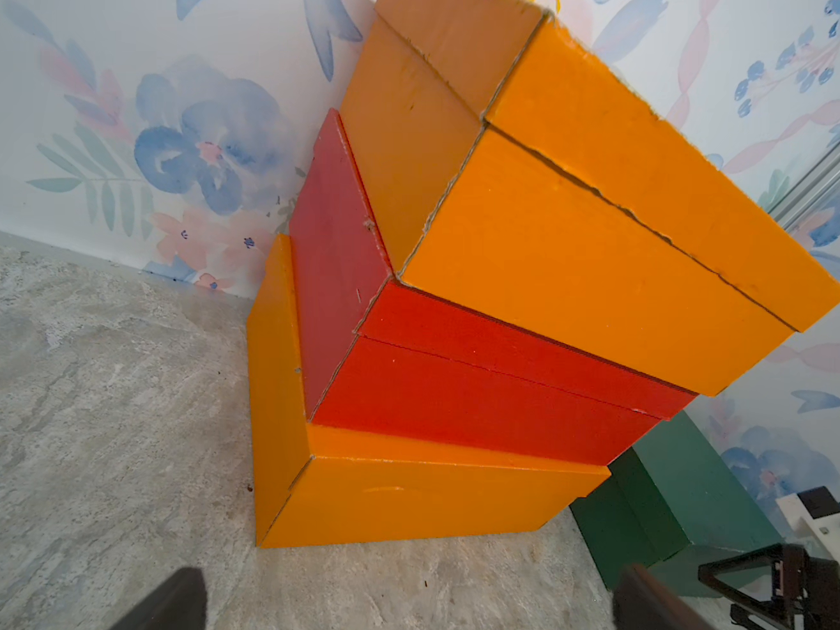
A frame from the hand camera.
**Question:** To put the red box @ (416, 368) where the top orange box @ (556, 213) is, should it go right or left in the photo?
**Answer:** right

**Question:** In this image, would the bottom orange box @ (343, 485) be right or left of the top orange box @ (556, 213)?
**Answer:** left

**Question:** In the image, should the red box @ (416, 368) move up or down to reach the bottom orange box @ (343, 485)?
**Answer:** down

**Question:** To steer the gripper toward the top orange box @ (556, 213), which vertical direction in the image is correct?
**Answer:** up

